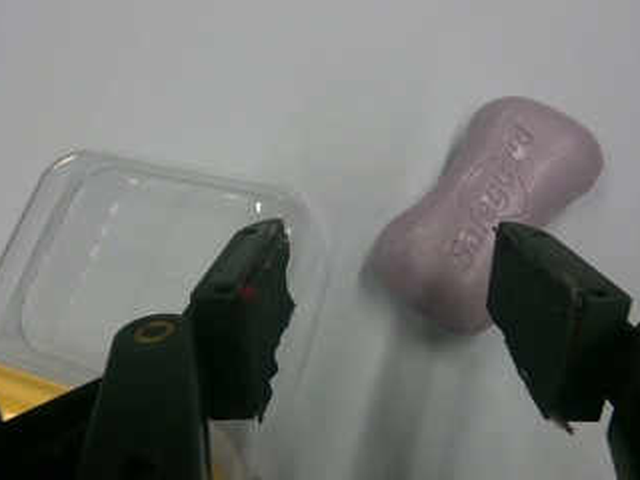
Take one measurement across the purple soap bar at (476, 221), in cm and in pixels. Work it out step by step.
Physical span: about 8.5 cm
Edge pixels: (415, 306), (556, 112)
Apparent span = sqrt((556 - 415)^2 + (306 - 112)^2) = 240 px
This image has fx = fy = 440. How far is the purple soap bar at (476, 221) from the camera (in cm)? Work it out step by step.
Depth = focal length * physical span / apparent span = 440 * 8.5 / 240 = 15.6 cm
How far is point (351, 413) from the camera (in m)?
0.163
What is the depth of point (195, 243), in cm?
19.6
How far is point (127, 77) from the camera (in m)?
0.233
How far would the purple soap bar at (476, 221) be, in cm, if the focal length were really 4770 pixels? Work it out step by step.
Depth = focal length * physical span / apparent span = 4770 * 8.5 / 240 = 168.9 cm
